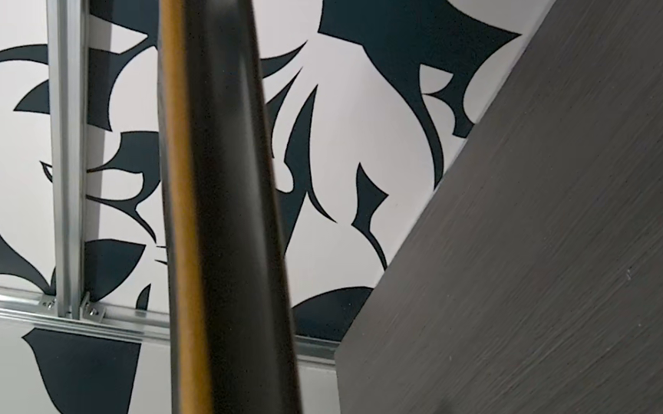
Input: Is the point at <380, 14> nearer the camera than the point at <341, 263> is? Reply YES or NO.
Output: YES
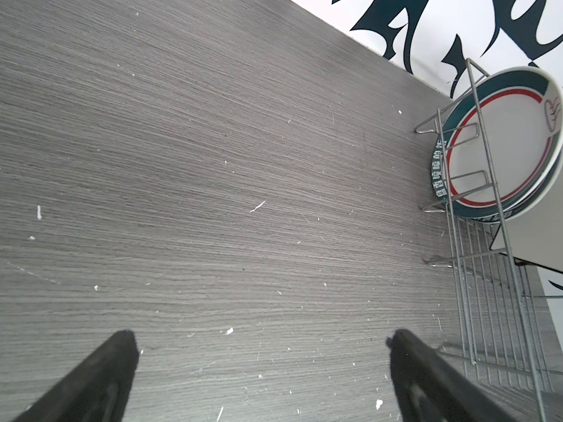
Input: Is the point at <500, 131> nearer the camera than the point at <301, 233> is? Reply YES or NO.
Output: NO
